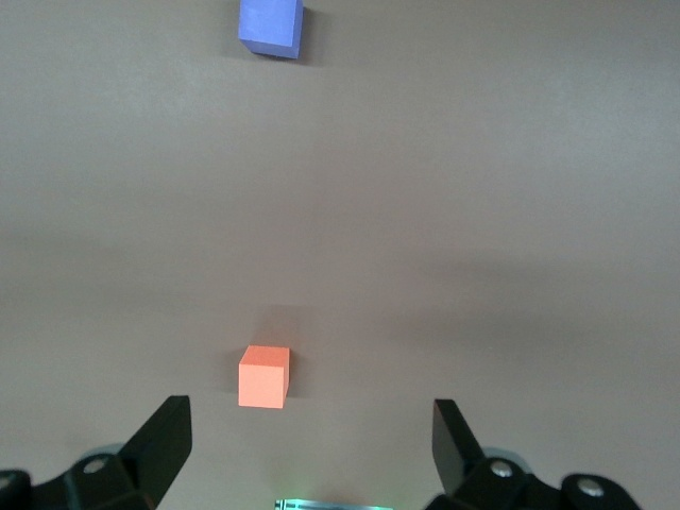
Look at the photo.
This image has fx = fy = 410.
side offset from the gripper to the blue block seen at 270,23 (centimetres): 6.4 left
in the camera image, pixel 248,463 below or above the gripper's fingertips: below
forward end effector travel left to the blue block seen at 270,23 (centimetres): 31.0
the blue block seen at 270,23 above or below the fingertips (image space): above
